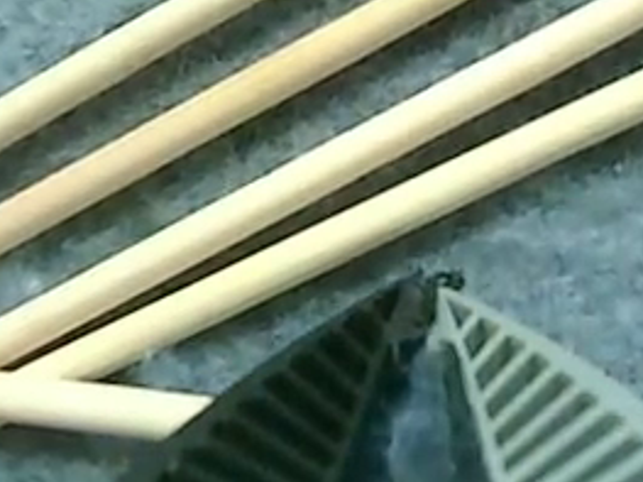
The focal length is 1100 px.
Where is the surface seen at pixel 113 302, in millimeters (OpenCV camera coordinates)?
(-25, 7, 143)

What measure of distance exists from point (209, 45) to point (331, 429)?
57 millimetres

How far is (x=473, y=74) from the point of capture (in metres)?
0.13

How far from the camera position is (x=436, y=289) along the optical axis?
0.13m

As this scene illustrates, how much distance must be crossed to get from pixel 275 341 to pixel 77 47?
45mm

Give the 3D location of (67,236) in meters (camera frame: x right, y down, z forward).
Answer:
(-0.032, -0.001, 0.146)

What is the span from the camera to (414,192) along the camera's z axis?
131 mm

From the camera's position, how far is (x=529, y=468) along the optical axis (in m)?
0.10

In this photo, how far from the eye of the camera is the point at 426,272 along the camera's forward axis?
13.4cm

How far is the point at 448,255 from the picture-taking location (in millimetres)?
134

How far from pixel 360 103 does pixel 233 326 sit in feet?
0.10

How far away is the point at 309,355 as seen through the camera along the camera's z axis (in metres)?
0.12

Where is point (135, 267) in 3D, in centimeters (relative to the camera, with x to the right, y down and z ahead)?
(-2.3, 0.3, 14.1)

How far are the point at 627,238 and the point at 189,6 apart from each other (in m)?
0.06

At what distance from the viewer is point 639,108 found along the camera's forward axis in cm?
12.6

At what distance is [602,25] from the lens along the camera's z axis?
4.96 inches

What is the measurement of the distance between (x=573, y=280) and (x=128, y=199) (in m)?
0.06

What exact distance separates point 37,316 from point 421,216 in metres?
0.05
